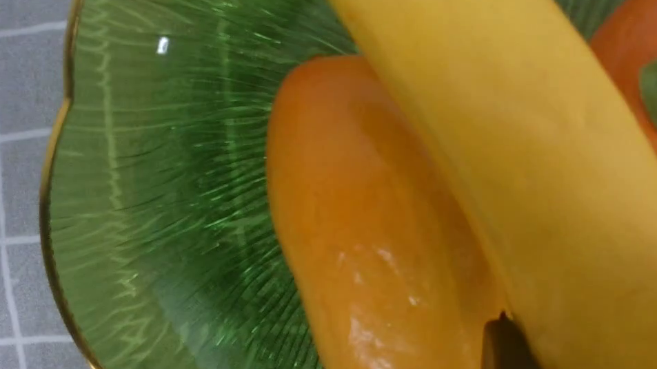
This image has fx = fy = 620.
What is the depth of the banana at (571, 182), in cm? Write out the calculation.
Real span: about 2.8 cm
Edges: (477, 235), (647, 141)
Apparent span = sqrt((647 - 477)^2 + (235 - 141)^2) = 194 px
Depth = focal length * real span / apparent span = 620 * 2.8 / 194 = 8.9 cm
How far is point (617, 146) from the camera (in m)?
0.085
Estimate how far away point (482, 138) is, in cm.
9.0
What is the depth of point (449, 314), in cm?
14.2
